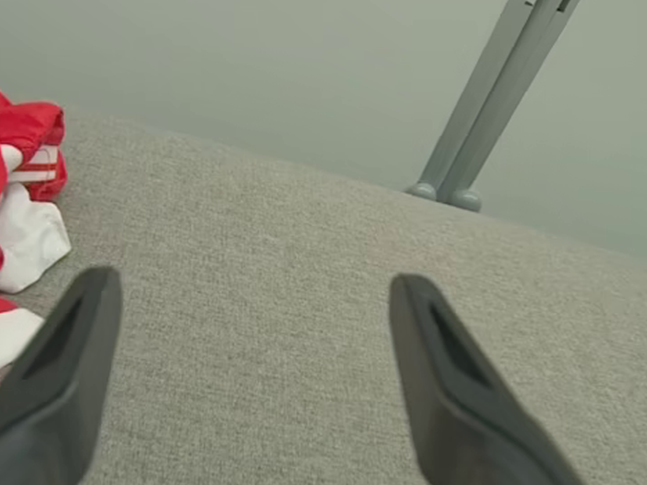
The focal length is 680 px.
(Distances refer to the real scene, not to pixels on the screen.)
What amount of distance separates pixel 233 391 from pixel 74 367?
173 millimetres

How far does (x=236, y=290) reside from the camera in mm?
301

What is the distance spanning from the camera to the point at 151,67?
629 mm

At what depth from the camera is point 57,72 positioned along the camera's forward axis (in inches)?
23.88

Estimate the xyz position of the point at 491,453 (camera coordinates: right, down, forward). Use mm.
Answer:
(19, 24, 80)

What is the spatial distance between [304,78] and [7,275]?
48.1 cm

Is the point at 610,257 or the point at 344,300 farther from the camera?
the point at 610,257

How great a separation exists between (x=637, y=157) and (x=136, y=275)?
698mm

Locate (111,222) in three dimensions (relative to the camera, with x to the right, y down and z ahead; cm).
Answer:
(-10.0, -1.0, 30.9)

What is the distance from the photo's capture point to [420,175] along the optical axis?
79.5cm

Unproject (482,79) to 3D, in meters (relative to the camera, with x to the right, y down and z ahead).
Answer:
(0.164, -0.169, 0.732)

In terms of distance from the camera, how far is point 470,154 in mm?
788

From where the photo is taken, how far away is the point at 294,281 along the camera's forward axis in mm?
320

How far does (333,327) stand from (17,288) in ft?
0.444

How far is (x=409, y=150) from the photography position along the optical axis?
771mm

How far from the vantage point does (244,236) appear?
0.338 m

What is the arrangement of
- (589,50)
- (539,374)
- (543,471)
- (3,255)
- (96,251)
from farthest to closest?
(589,50) → (539,374) → (96,251) → (3,255) → (543,471)

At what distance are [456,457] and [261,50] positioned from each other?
0.606 metres

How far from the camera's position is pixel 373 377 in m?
0.287

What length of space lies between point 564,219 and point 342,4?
0.402 meters

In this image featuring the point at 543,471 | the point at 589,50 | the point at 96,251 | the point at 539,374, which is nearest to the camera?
the point at 543,471

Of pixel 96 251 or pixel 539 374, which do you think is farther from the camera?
pixel 539 374

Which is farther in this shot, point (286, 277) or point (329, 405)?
point (286, 277)
